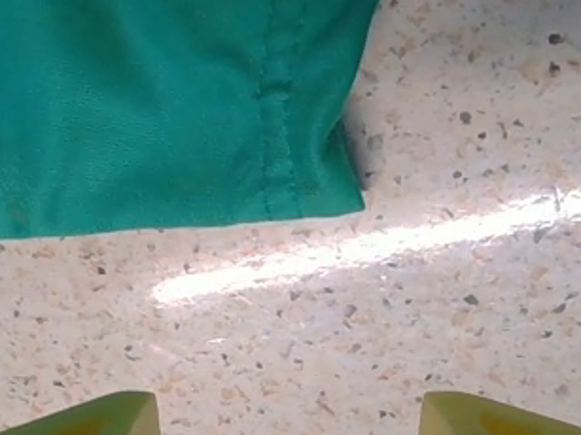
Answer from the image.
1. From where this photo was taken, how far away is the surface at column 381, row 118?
About 0.143 meters.
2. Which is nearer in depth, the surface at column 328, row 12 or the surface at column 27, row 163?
I'd say the surface at column 328, row 12.
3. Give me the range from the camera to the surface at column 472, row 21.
Roughly 0.130 meters from the viewpoint.
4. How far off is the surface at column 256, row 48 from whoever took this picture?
It's 0.139 meters away.
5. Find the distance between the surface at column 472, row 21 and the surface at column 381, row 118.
0.025 meters
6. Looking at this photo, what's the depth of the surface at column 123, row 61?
Close to 0.146 meters.
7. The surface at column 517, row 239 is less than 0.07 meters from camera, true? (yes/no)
no
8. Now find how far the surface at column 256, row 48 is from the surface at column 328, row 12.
It's about 0.016 meters.
